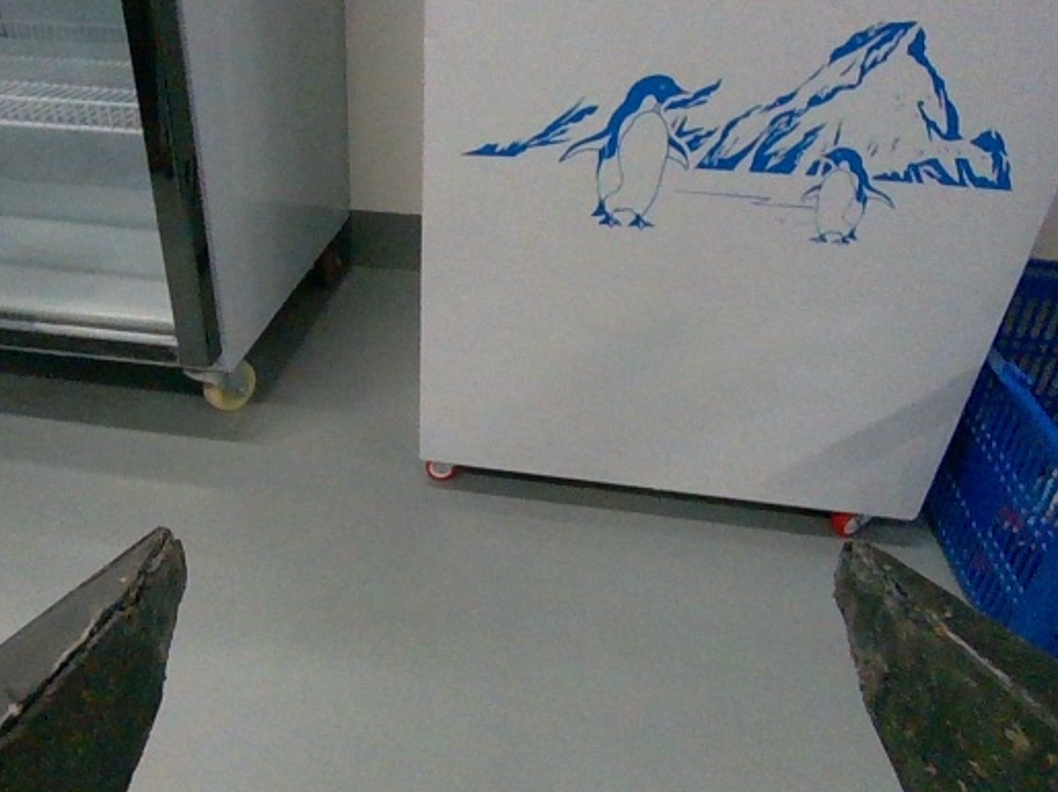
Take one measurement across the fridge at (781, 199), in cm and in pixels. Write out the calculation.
True size ≈ 49.7 cm
Edge pixels: (425, 194), (1049, 203)
Size in the image = sqrt((1049 - 425)^2 + (203 - 194)^2) = 624 px
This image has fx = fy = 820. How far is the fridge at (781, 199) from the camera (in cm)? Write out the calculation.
Distance from the camera = focal length * true size / size in the image = 820 * 49.7 / 624 = 65.3 cm
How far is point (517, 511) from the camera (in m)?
0.88
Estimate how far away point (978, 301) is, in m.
0.69
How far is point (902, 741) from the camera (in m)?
0.09
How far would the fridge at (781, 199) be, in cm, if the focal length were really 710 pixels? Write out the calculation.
Distance from the camera = focal length * true size / size in the image = 710 * 49.7 / 624 = 56.5 cm
